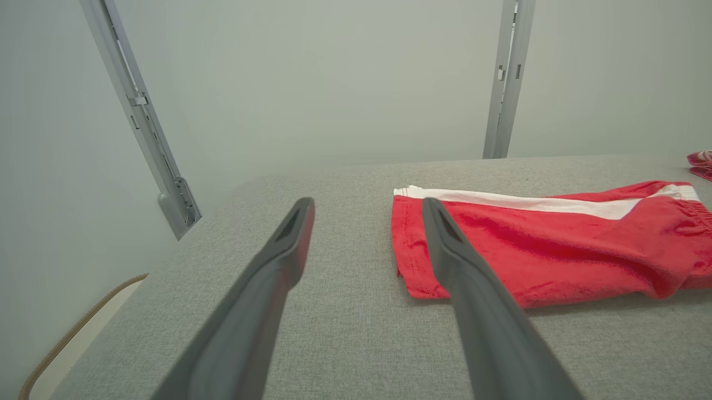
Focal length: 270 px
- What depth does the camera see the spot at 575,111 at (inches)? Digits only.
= 28.7
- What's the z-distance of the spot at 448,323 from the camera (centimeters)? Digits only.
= 22.7
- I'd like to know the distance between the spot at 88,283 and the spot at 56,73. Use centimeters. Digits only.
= 42.6
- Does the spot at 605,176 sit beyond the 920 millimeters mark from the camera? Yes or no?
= no
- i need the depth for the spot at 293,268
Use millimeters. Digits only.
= 82
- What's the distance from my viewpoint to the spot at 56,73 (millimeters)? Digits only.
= 490
